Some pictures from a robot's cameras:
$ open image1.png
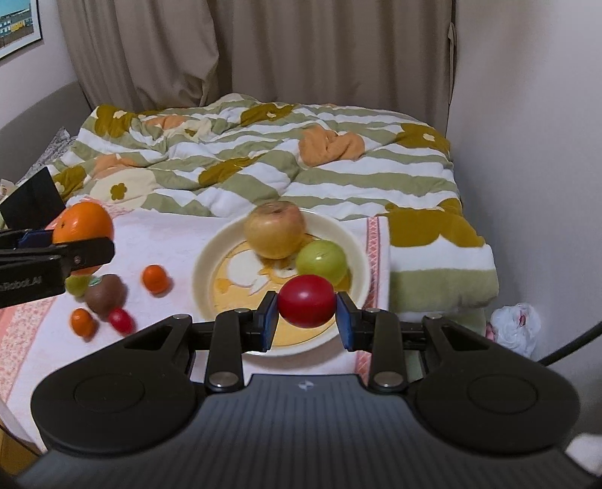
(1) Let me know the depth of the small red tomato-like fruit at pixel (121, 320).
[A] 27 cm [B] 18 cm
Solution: [A] 27 cm
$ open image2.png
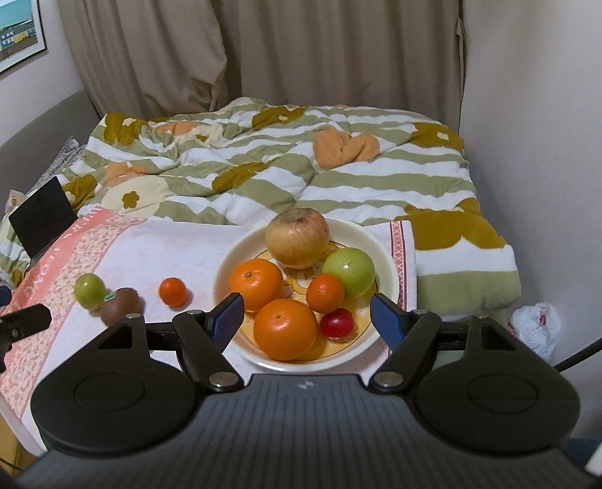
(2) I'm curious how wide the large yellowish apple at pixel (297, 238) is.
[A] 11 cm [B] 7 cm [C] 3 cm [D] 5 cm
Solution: [B] 7 cm
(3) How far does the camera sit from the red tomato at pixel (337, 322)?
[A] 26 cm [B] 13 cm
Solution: [A] 26 cm
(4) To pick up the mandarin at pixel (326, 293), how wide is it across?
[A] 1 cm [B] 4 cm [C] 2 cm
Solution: [B] 4 cm
